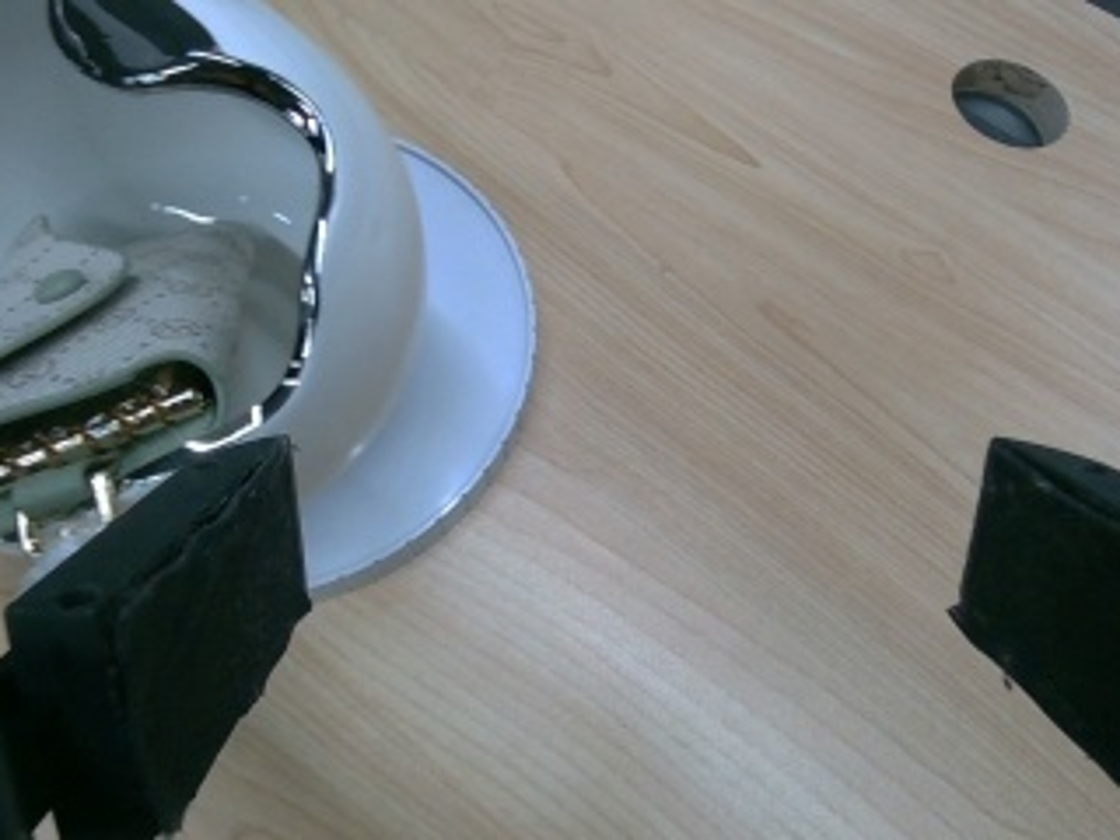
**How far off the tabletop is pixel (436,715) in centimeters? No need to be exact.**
0 centimeters

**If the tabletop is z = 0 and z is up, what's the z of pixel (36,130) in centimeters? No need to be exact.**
6 centimeters

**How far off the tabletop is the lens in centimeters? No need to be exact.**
22 centimeters

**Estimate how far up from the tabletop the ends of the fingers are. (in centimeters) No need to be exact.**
12 centimeters

